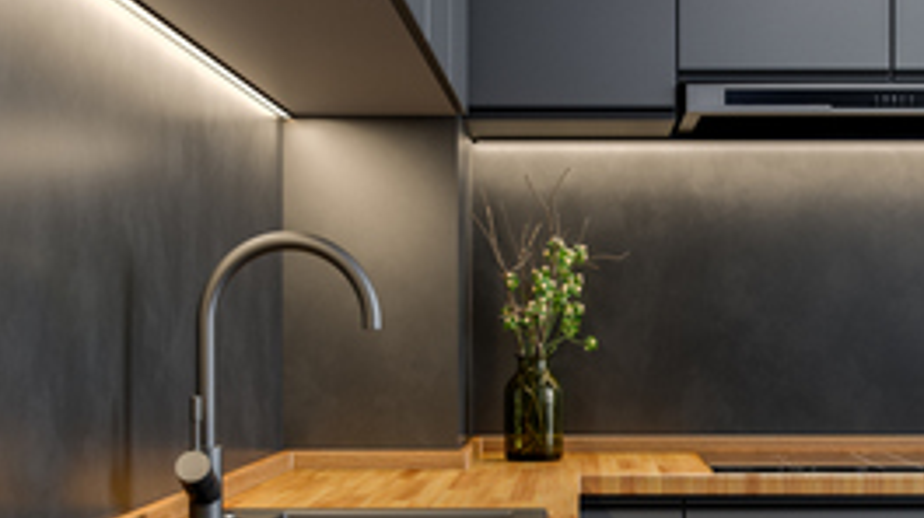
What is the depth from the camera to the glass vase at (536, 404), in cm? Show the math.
Opposite edges: (531, 348), (531, 461)
Physical size across the view ≈ 26.1 cm
Size in the image = 461 - 348 = 113 px
Focal length ≈ 1380 px
Depth = focal length × physical size / size in the image = 1380 × 26.1 / 113 = 318.7 cm
